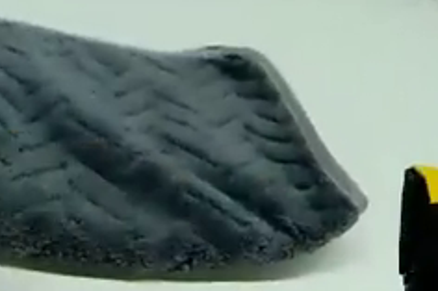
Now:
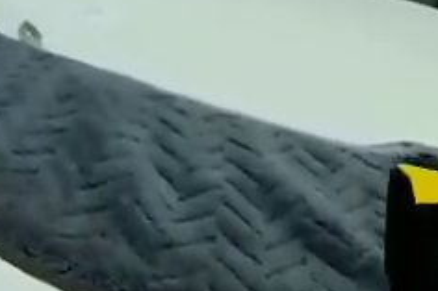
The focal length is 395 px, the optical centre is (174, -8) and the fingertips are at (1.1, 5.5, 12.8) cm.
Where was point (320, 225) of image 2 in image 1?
[83, 126]
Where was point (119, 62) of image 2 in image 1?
out of view
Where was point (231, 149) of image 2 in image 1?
[2, 54]
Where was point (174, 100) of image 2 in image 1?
out of view
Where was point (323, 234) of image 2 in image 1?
[88, 136]
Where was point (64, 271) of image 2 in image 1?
out of view
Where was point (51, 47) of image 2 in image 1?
out of view
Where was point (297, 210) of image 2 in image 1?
[59, 110]
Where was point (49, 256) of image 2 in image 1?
out of view
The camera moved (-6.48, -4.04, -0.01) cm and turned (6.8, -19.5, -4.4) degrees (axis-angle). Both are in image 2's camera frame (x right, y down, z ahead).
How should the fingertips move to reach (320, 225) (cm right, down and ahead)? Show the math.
Match in image 1: (83, 126)
Lens distortion: too large to triangulate
Depth by eye ≈ 17.0 cm
Right of the camera ≈ 7.6 cm
Down from the camera ≈ 12.2 cm
Offset = (right, down, depth) - fingertips = (7.6, 12.2, 17.0) - (1.1, 5.5, 12.8) = (6.5, 6.7, 4.2) cm
Between the fingers? no
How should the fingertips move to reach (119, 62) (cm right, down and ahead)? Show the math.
Match in image 1: out of view, so can't triangulate
Depth by eye ≈ 34.3 cm
Right of the camera ≈ -4.9 cm
Down from the camera ≈ 6.2 cm
Offset = (right, down, depth) - fingertips = (-4.9, 6.2, 34.3) - (1.1, 5.5, 12.8) = (-6.0, 0.7, 21.5) cm
Between the fingers? no
